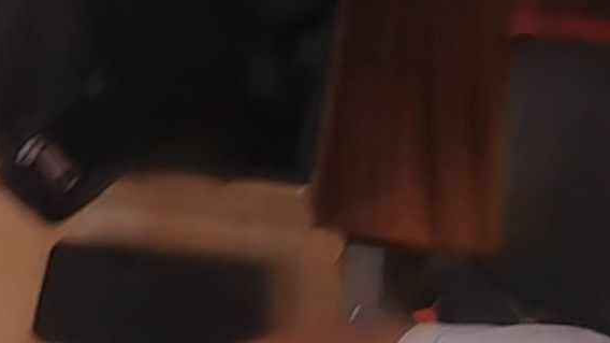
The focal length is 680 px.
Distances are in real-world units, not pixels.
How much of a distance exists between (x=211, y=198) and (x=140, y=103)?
0.09 meters

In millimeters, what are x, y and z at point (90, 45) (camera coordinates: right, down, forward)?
(-133, -78, 430)

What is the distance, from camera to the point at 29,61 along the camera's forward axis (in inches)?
16.52

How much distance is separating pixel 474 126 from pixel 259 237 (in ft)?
0.63

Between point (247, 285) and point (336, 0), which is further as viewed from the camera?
point (247, 285)

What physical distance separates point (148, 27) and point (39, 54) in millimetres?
68

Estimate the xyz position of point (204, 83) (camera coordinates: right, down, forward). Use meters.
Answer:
(-0.065, -0.057, 0.443)

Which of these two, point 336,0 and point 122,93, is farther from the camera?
point 336,0

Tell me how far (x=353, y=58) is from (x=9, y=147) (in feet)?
0.81

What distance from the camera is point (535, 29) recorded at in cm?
125.2

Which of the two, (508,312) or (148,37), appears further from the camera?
(508,312)

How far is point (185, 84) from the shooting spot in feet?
1.45

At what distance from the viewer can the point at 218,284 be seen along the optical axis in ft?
1.83

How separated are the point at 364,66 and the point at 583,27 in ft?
2.90

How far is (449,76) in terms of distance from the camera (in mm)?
539

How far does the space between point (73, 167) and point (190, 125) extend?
7.5 centimetres

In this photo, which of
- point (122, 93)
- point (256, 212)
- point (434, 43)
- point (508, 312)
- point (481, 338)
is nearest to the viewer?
point (481, 338)

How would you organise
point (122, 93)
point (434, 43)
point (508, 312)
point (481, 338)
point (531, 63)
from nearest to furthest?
point (481, 338)
point (122, 93)
point (434, 43)
point (508, 312)
point (531, 63)

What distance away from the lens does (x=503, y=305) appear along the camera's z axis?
1.15 meters

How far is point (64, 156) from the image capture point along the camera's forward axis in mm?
417

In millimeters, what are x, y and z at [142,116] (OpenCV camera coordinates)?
(-103, -34, 434)

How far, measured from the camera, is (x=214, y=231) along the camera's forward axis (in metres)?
0.49

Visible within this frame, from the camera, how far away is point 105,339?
50.3cm
